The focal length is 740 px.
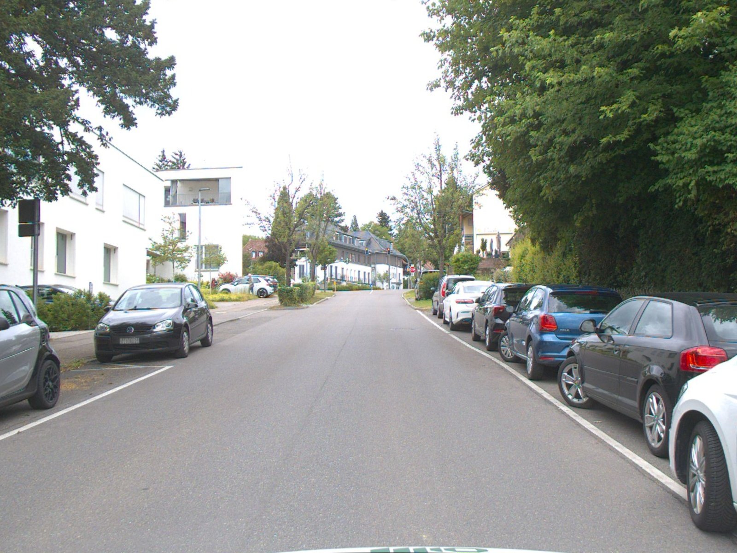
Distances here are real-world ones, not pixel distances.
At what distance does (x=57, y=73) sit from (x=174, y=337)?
500cm

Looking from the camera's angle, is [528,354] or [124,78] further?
[124,78]

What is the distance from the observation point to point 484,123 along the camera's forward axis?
16.8 meters

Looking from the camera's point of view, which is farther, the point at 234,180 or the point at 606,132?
the point at 234,180

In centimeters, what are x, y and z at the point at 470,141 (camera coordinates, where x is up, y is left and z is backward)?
(335, -266, -1926)

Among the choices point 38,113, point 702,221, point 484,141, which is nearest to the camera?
point 38,113

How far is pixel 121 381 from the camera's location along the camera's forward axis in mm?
11477

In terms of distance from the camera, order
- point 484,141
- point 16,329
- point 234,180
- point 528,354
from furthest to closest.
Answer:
point 234,180 → point 484,141 → point 528,354 → point 16,329

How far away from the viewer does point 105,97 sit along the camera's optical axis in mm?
13623

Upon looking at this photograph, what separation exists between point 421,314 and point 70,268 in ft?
53.5

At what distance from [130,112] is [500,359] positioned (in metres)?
8.49

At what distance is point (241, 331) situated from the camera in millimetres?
21879

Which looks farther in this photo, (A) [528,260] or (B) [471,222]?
(B) [471,222]

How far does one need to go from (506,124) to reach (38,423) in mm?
9960

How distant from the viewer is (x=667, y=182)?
13.0 meters

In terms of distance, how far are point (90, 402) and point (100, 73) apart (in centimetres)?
585

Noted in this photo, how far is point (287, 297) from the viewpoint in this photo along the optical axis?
126 feet

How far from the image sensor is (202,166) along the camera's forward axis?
7090cm

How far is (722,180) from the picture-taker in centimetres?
1105

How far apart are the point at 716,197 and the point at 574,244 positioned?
32.3 ft

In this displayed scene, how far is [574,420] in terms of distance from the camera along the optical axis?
8.03 meters

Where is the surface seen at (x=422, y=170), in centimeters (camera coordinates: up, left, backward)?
(550, -294, -4027)

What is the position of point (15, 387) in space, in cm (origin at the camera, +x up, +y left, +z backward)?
(-120, 401, -861)
